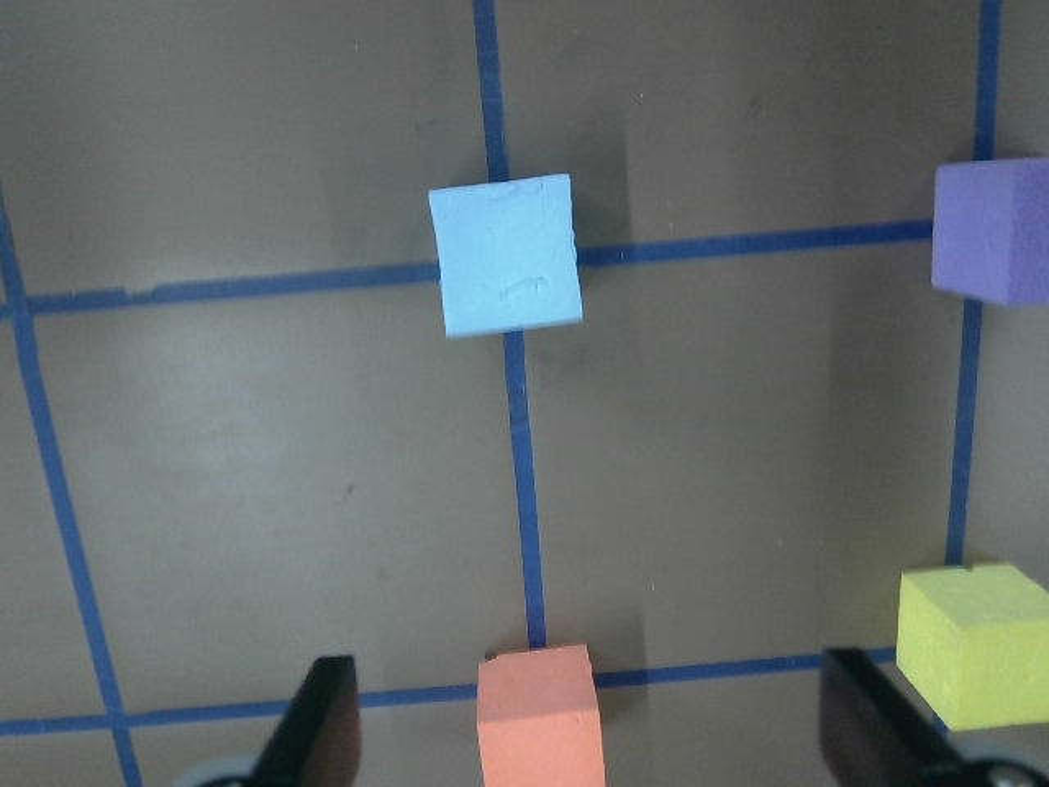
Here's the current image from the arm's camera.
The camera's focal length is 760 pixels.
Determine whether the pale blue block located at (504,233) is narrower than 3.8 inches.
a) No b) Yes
b
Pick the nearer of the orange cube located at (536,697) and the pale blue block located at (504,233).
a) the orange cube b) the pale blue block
b
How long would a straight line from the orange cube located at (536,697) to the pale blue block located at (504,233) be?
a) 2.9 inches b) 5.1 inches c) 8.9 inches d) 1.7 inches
c
